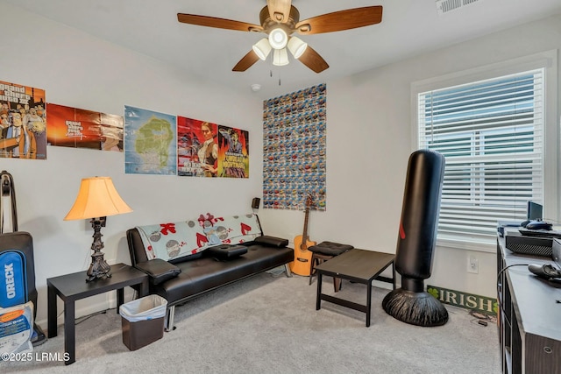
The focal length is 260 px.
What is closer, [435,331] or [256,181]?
[435,331]

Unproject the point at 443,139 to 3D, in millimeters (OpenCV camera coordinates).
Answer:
(1757, -512, 2842)

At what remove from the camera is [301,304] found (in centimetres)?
272

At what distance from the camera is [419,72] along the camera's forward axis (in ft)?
9.64

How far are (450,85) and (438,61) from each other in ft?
0.98

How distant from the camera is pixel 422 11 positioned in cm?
218

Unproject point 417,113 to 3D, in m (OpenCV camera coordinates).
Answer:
(1.54, -0.83, 2.95)

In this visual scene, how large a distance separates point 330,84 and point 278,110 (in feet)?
3.13

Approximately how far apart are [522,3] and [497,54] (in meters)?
0.48

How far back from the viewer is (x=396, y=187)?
10.1 ft

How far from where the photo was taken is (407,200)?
242 centimetres

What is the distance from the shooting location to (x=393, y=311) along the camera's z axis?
2445mm

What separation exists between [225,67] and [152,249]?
2.24m

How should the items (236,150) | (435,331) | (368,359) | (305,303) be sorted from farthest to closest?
(236,150) > (305,303) > (435,331) > (368,359)

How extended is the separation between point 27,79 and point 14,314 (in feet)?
6.05

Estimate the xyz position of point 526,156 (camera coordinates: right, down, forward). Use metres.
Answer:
(2.26, -0.28, 2.41)

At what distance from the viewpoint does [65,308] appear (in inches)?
71.5

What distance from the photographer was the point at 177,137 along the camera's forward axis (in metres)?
3.22

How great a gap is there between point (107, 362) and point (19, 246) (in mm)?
1099

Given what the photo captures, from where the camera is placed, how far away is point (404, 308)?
239 cm

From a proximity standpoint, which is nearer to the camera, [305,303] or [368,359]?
[368,359]

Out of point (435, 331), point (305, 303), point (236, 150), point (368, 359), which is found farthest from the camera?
point (236, 150)

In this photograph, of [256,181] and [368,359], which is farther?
[256,181]
